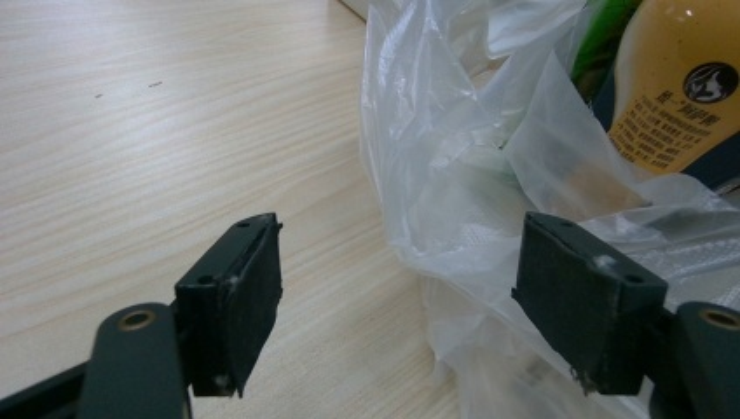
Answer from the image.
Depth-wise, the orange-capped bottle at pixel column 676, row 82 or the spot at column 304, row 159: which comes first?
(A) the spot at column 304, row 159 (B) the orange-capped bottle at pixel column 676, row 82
B
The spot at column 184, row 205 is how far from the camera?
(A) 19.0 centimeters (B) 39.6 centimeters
A
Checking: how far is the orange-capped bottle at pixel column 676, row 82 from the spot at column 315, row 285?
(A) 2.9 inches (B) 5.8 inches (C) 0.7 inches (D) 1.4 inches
B
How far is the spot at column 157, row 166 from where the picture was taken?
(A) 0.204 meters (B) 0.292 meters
A
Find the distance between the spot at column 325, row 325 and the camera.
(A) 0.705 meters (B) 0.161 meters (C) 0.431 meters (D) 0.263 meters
B
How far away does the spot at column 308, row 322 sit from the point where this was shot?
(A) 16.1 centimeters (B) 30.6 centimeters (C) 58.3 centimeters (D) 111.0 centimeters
A
